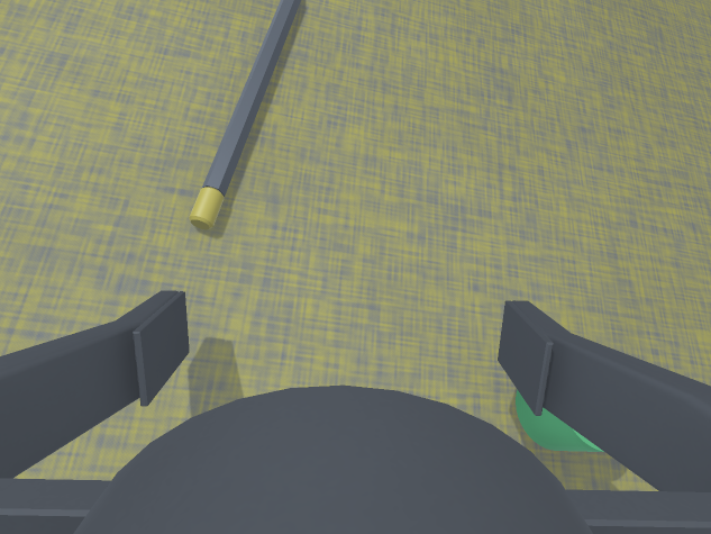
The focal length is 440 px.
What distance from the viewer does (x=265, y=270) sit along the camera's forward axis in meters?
0.172

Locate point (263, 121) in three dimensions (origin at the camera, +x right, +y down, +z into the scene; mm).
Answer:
(-41, -64, 196)

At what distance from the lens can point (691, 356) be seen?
0.204m

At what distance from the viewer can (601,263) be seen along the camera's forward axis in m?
0.212

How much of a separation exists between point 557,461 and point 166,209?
0.591 feet

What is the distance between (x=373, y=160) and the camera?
202 millimetres

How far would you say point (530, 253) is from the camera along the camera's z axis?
0.670 ft

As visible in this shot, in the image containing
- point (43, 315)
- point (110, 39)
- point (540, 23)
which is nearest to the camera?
point (43, 315)

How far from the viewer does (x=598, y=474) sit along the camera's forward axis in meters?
0.173

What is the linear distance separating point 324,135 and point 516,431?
0.486ft

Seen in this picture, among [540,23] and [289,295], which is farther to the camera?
[540,23]

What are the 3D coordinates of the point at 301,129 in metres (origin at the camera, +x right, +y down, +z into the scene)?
(-0.024, -0.062, 0.199)

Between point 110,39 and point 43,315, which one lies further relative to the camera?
point 110,39

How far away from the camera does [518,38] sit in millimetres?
258

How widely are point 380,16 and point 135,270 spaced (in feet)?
0.597

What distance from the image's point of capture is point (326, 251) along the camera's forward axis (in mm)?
181

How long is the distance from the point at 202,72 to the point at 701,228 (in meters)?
0.265
